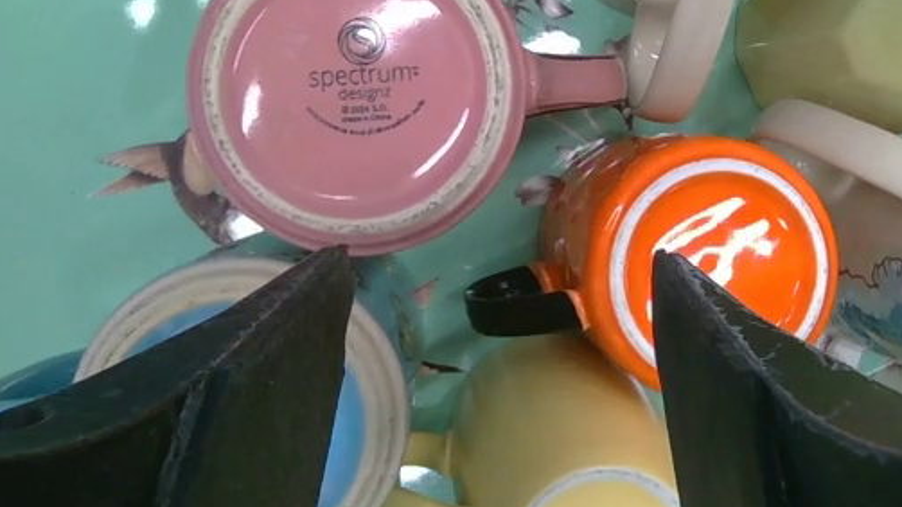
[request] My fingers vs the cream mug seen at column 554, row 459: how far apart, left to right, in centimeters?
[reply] That's 1.1 cm right.
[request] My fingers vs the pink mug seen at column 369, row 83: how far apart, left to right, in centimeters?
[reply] That's 3.6 cm left.
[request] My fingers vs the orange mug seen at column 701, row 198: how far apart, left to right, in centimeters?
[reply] That's 5.6 cm right.
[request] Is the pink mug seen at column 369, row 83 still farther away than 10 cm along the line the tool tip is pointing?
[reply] No.
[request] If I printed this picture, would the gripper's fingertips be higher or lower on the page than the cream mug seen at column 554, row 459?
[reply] In the picture, the gripper's fingertips appear higher than the cream mug seen at column 554, row 459.
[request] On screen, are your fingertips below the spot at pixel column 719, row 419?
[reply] No.
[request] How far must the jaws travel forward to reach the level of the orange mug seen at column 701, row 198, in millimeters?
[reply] It's 63 mm.
